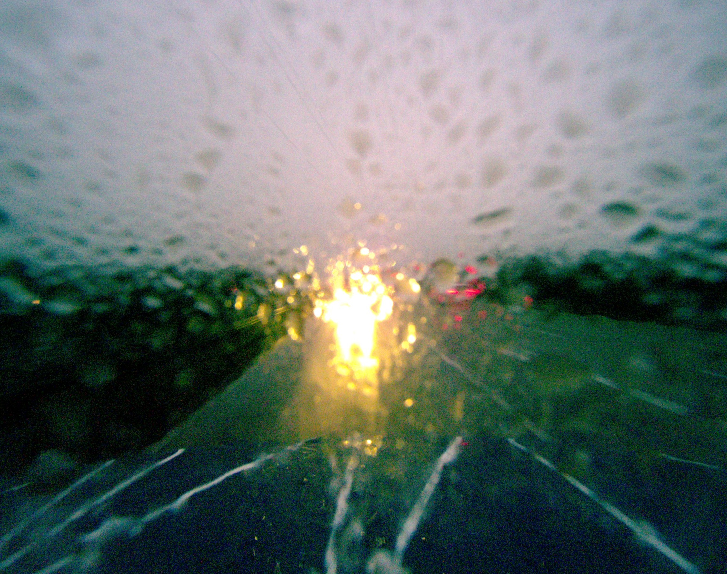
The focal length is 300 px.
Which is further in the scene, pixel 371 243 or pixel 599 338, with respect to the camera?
pixel 371 243

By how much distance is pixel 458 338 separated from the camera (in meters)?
8.84

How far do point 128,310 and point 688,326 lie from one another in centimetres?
1706

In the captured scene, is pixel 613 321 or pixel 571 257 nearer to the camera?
pixel 613 321

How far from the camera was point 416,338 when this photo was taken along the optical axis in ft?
29.6

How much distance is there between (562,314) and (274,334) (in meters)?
12.7

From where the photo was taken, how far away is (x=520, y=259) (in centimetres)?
5624

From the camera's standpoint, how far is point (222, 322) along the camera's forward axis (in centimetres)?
1365

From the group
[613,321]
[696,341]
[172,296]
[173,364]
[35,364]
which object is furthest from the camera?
[613,321]

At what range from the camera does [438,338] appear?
29.4ft

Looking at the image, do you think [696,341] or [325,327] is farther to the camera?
[325,327]

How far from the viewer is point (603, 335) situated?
8.66 metres

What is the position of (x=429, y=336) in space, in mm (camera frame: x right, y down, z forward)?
(2027, 1520, 9243)

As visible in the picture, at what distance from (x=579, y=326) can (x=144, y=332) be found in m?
13.7

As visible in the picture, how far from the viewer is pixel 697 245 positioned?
120ft

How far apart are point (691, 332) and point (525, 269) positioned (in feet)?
188

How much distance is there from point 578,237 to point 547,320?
11.5 meters

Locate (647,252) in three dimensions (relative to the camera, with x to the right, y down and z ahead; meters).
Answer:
(40.85, -4.91, 43.51)

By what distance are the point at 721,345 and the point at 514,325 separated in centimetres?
477

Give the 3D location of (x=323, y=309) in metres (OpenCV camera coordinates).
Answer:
(-2.86, 1.56, 20.61)

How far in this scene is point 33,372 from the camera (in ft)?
19.4

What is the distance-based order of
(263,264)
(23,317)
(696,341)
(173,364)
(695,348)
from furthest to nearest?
1. (23,317)
2. (263,264)
3. (696,341)
4. (695,348)
5. (173,364)

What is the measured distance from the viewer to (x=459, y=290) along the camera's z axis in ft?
59.7
